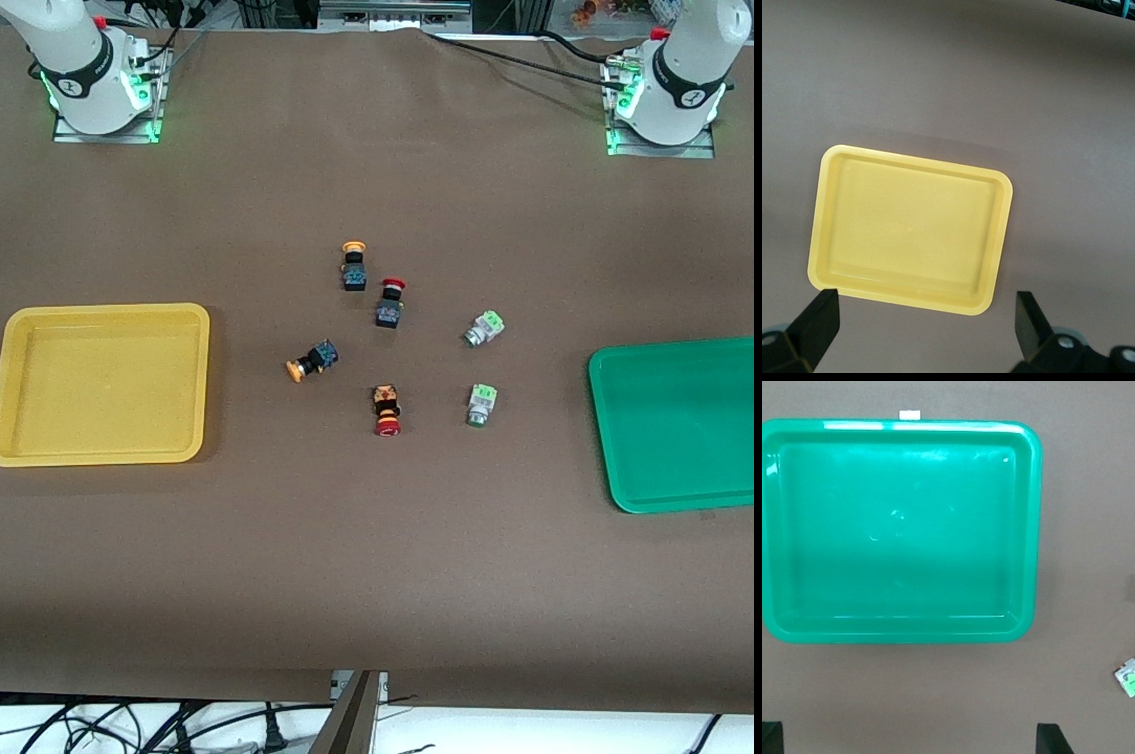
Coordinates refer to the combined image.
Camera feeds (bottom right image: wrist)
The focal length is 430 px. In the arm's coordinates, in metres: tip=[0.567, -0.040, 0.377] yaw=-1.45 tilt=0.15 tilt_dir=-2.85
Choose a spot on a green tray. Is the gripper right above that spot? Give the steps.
Green tray: at (896, 529)
Going straight down, the gripper lands at: (921, 549)
Gap right in the picture ≈ -0.031 m
Gap up in the picture ≈ 0.026 m
Picture right, in the arm's axes = (cos(yaw), sin(yaw)) = (cos(-1.45), sin(-1.45)) = (0.121, -0.993)
Picture up, in the arm's axes = (-sin(yaw), cos(yaw)) = (0.993, 0.121)
Move = gap right * picture right + gap up * picture up = -0.031 * (0.121, -0.993) + 0.026 * (0.993, 0.121) = (0.022, 0.034) m
New position = tip + move = (0.567, -0.040) + (0.022, 0.034) = (0.589, -0.006) m
Length of the move = sqrt(0.022^2 + 0.034^2) = 0.040 m
Lined up (within 0.02 m)? 0.040 >= 0.02, so no
